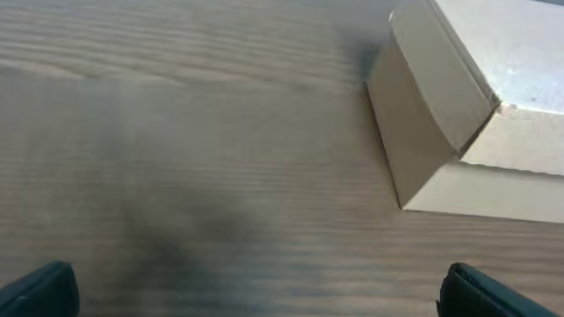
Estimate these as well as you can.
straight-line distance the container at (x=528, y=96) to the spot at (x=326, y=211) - 12.9 centimeters
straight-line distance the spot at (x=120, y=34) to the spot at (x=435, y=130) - 25.4 centimeters
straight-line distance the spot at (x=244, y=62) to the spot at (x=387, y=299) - 21.2 centimeters
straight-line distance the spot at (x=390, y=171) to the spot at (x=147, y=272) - 18.4 centimeters
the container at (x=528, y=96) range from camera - 20.5 centimeters
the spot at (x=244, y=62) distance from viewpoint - 33.4 centimeters
